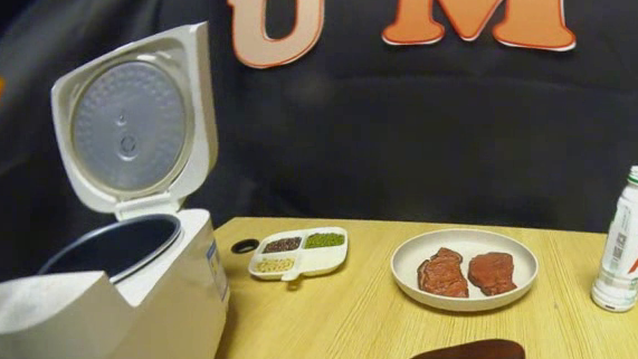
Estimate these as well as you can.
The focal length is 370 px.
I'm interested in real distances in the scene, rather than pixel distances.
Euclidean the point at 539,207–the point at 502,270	10.3 inches
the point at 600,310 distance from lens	11.7 inches
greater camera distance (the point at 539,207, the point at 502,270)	The point at 539,207
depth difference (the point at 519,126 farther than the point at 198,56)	8.5 inches
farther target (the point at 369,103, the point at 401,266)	The point at 369,103
